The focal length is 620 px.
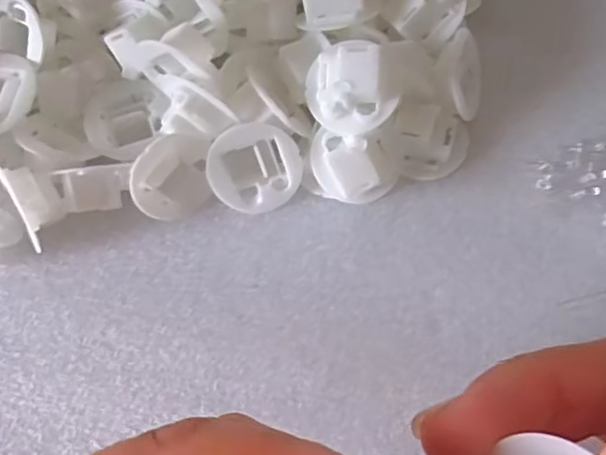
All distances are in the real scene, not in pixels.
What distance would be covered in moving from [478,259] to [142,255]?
4.72 inches

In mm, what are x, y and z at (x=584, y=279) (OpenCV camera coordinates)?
(96, 18, 206)

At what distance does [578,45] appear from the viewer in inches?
9.99

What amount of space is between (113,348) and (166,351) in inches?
0.72

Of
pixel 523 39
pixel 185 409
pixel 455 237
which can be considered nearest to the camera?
pixel 185 409

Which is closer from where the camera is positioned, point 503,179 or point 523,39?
point 503,179

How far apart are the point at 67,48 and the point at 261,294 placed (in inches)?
4.76

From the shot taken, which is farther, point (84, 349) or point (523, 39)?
point (523, 39)

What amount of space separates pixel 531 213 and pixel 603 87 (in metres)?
0.068

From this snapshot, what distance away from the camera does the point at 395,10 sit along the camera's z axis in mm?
227

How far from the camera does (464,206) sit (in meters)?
0.222

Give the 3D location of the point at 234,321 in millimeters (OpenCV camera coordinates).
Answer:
(-23, 32, 210)

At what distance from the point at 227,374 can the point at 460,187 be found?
106 mm

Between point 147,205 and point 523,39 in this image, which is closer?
point 147,205

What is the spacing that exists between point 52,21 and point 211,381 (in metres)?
0.147

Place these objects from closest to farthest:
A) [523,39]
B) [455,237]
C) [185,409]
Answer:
[185,409], [455,237], [523,39]

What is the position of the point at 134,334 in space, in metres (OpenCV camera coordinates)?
(-0.057, 0.036, 0.212)

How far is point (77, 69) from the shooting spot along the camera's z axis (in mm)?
235

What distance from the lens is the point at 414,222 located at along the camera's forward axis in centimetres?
22.1

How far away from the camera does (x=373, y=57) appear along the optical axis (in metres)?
0.199

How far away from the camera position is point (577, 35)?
10.08 inches

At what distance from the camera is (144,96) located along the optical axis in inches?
9.41

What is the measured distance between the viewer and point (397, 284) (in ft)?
0.694
